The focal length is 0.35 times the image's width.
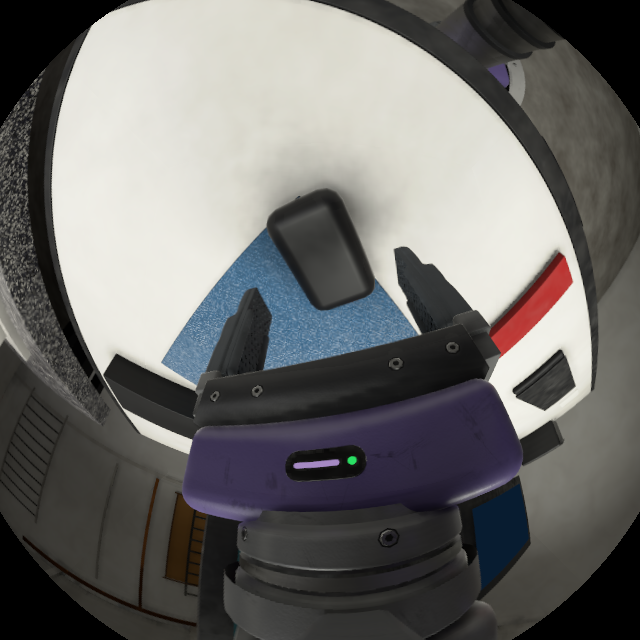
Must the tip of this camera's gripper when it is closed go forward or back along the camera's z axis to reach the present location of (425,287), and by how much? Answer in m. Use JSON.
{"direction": "back", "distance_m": 0.055}

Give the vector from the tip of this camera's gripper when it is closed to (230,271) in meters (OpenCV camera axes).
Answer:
(-0.096, -0.024, 0.059)

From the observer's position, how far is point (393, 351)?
6.3cm

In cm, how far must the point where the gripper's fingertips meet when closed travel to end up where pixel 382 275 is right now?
8.6

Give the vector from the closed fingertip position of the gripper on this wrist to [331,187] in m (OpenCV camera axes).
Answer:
(0.004, -0.083, 0.009)

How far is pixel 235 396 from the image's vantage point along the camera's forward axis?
68 mm

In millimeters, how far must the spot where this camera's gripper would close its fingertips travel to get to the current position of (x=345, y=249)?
34

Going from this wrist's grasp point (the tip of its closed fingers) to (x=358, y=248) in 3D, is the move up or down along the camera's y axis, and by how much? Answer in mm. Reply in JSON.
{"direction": "up", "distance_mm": 31}

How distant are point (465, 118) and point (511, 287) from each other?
0.20 m

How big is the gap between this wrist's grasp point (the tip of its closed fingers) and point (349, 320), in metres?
0.10

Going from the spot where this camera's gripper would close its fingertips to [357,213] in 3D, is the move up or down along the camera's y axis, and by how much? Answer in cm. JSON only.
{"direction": "up", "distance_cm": 6.6}

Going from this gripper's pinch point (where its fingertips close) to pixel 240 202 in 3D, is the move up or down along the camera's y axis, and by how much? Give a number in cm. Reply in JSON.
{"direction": "up", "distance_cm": 7.7}

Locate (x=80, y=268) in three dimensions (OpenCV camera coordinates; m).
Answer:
(-0.369, -0.079, 0.197)

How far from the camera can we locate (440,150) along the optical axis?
0.13 m

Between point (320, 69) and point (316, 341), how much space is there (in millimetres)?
280

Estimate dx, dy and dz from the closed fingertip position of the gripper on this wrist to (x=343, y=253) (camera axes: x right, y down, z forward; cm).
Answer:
(1.2, -2.6, 1.5)

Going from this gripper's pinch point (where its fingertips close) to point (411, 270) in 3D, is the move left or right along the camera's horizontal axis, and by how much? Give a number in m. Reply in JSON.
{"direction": "right", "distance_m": 0.043}

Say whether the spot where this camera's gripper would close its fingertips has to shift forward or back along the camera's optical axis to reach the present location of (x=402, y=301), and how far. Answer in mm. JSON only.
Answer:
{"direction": "forward", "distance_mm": 82}

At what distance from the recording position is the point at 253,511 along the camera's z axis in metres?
0.04

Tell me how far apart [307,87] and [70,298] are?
501 mm
